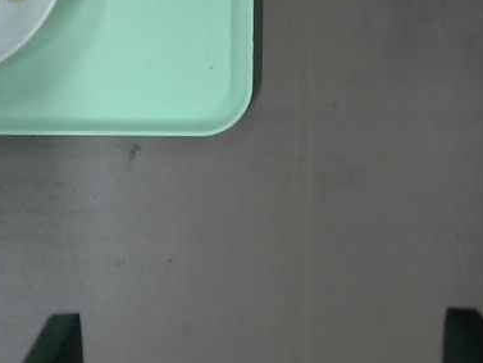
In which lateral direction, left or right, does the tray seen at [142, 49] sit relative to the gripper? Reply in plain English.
Relative to the gripper, the tray is on the left.
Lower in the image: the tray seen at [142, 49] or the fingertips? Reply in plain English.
The fingertips are lower in the image.
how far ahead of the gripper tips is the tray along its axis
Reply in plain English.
The remaining forward travel before the fingers are even with the tray is 25.0 cm.
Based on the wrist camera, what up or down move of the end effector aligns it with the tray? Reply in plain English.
Aligning the fingers with the tray, as seen in the wrist camera, takes a vertical move of 7.5 cm up.
